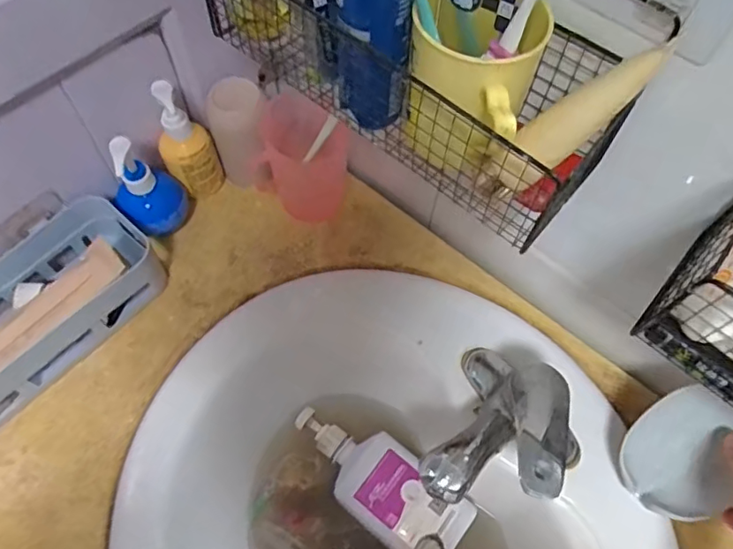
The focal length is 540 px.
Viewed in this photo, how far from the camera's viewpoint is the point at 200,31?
525mm

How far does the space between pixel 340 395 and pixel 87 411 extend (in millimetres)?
242

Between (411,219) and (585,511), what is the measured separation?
326 millimetres

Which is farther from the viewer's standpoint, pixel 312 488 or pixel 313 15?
pixel 312 488

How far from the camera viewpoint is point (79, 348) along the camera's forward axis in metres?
0.52

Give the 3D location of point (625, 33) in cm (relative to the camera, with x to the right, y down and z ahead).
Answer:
(15.5, -14.4, 32.5)

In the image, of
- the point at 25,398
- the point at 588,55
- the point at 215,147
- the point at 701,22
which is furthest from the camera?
the point at 215,147

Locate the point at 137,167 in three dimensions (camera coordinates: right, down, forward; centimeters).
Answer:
(-21.8, -10.2, 51.8)

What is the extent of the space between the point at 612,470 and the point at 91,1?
0.60 metres

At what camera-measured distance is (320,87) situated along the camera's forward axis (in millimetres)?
410

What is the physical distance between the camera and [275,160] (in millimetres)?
541

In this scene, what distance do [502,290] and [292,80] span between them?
304 mm

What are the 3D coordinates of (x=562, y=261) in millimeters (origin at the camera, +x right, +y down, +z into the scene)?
(183, -12, 507)

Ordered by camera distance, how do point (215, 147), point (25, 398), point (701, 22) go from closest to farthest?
1. point (701, 22)
2. point (25, 398)
3. point (215, 147)

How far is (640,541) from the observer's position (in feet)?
1.47

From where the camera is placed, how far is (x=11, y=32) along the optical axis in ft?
1.34

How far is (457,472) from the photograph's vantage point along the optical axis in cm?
43.1

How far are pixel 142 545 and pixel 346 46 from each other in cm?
41.8

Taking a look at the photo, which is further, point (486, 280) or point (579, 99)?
point (486, 280)

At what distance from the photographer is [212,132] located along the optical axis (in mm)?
565

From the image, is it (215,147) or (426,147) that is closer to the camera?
(426,147)

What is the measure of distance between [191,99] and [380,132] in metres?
0.27

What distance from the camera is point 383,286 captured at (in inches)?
22.37
